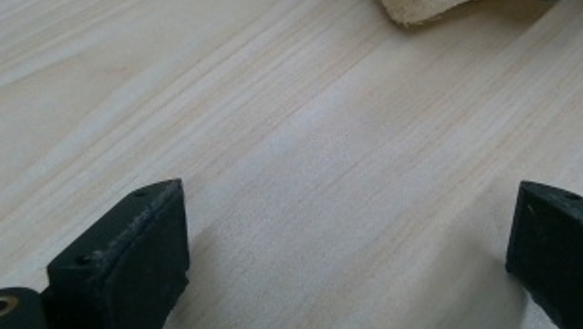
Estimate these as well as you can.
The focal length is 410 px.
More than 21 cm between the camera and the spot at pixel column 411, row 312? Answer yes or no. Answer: no
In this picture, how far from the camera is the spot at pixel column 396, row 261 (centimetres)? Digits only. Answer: 10.4
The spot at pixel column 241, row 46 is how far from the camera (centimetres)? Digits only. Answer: 14.3
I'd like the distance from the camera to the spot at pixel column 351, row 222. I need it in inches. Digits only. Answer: 4.3
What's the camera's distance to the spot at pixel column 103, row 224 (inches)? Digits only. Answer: 2.8
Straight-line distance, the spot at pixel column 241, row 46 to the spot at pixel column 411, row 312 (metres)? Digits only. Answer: 0.100
